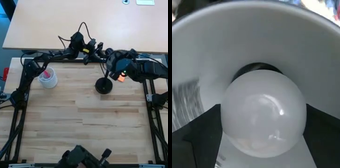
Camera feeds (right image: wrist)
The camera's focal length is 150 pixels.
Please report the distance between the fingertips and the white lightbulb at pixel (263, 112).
0.027 m in a straight line.

